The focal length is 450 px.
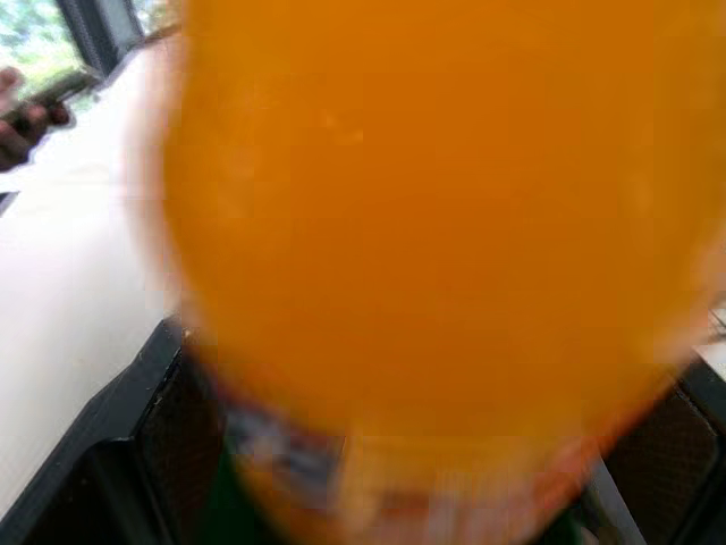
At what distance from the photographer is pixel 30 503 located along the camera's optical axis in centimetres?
5.1

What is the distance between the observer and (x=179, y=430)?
0.065m

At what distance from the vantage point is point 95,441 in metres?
0.055

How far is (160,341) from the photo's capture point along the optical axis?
0.068 meters

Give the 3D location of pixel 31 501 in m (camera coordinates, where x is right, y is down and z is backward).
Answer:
(-0.039, 0.027, -0.052)

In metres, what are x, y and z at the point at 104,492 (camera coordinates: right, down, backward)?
(-0.033, 0.028, -0.056)

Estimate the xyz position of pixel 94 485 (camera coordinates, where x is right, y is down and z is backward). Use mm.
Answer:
(-33, 26, -55)

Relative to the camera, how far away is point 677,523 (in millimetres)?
62

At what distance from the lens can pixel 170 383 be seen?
6.2cm

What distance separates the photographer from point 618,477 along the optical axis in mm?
73

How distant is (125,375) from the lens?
64 millimetres

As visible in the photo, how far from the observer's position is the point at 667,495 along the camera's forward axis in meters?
0.064
